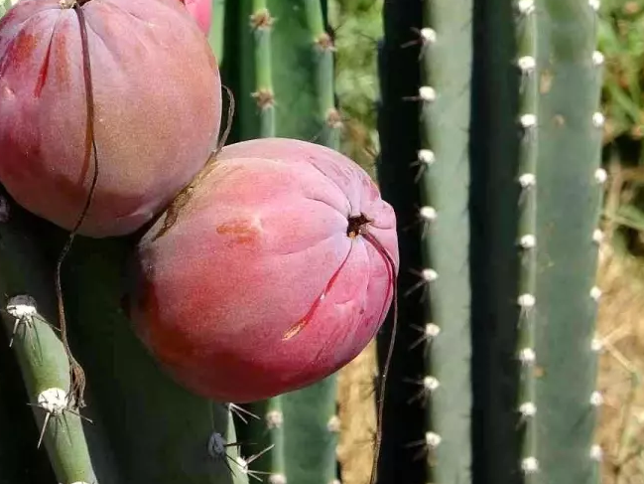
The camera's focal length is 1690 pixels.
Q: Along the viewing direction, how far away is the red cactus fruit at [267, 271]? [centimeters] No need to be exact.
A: 36
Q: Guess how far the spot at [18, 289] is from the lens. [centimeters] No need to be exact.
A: 38
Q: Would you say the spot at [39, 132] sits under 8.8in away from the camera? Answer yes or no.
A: no
